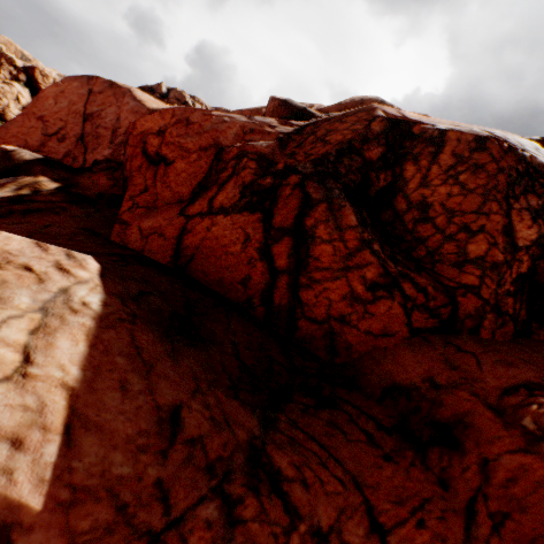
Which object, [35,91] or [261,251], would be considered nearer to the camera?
[261,251]

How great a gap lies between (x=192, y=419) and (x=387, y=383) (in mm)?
5114

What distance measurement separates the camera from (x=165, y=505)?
16.9 feet

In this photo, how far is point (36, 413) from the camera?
471cm

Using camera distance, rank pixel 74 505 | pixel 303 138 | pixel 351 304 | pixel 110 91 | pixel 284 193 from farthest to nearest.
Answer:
pixel 110 91 > pixel 303 138 > pixel 284 193 > pixel 351 304 > pixel 74 505

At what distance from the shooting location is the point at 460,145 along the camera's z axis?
1044 cm

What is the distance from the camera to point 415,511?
6646mm

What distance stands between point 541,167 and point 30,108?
3439 cm

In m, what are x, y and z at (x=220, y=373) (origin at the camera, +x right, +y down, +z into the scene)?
(-0.96, 1.86, 6.94)

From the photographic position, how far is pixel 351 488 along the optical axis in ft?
21.4

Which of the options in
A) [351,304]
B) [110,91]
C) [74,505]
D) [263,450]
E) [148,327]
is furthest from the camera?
[110,91]

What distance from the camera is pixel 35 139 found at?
92.5ft

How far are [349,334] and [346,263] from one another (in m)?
1.85

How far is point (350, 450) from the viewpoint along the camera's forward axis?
7193 mm

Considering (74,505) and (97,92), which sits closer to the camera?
(74,505)

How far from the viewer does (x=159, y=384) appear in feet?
19.1

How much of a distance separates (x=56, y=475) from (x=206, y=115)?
1188 cm

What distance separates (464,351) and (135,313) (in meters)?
7.55

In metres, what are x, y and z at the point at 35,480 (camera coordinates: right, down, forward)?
(-2.67, 2.34, 4.30)

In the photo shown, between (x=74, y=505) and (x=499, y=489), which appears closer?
(x=74, y=505)

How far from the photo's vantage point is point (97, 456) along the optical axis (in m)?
4.79

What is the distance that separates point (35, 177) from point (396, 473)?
55.8 feet

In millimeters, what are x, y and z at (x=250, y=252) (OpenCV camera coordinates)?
(-641, -607, 10887)
